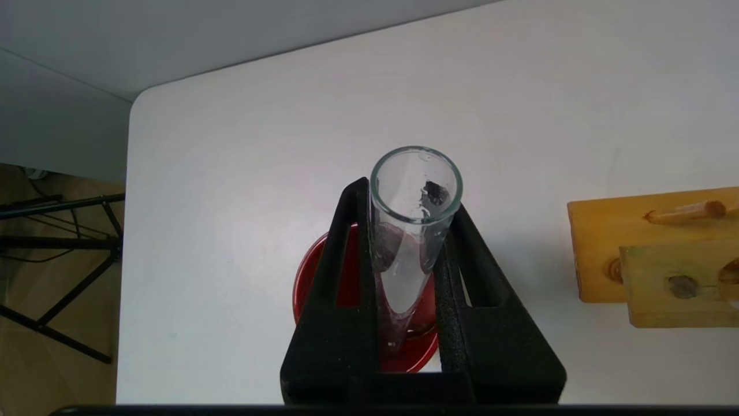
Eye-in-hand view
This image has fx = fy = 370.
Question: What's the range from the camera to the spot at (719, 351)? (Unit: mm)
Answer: 216 mm or so.

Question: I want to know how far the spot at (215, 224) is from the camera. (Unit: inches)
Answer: Roughly 13.3 in.

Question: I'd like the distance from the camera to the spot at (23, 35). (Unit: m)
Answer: Around 0.289 m.

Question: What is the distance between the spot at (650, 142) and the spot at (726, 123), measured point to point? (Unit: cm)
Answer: Looks like 4.1 cm.

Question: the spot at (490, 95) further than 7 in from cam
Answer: Yes

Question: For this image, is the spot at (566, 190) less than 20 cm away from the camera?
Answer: No

